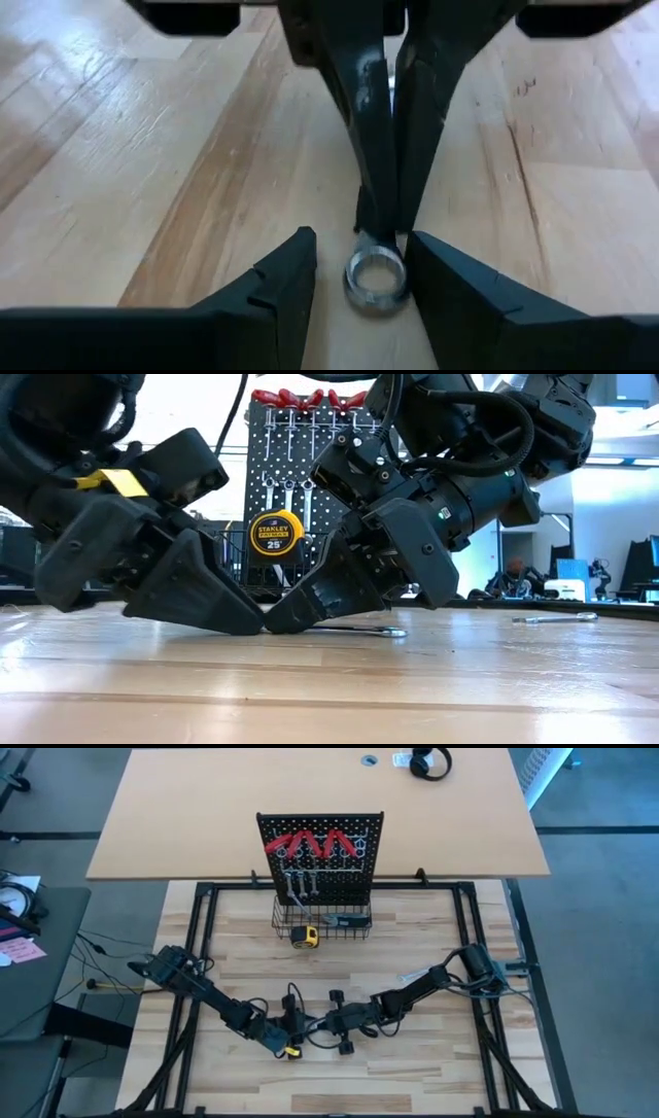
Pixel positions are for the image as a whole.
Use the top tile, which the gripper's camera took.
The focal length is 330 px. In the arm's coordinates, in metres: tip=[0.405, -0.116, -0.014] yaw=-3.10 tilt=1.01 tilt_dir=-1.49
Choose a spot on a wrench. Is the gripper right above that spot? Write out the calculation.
Wrench: at (375, 281)
Spot straight below the gripper: (363, 246)
Offset right in the image ≈ 0.004 m
Offset up in the image ≈ -0.010 m
Image right, in the arm's axes = (cos(yaw), sin(yaw)) = (cos(-3.10), sin(-3.10)) = (-0.999, -0.042)
Image up, in the arm's axes = (-sin(yaw), cos(yaw)) = (0.042, -0.999)
Move = offset right × image right + offset up × image up = 0.004 × (-0.999, -0.042) + (-0.010) × (0.042, -0.999) = (-0.004, 0.010) m
Goal = tip + move = (0.405, -0.116) + (-0.004, 0.010) = (0.401, -0.106) m
Length of the move = √((-0.004)² + 0.010²) = 0.011 m
Lined up (within 0.02 m)? 0.011 < 0.02, so yes
